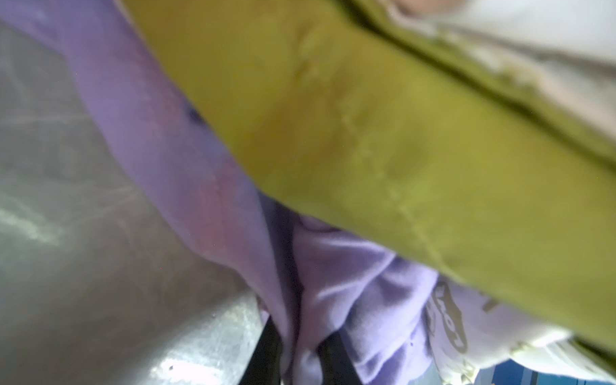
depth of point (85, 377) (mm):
69
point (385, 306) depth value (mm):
83
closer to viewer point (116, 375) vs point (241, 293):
point (116, 375)
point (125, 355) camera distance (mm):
75
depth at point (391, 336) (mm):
89
